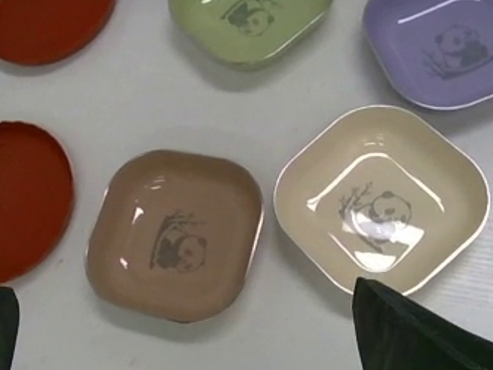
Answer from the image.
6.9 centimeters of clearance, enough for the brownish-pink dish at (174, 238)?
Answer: no
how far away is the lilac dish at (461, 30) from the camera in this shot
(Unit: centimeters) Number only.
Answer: 51.5
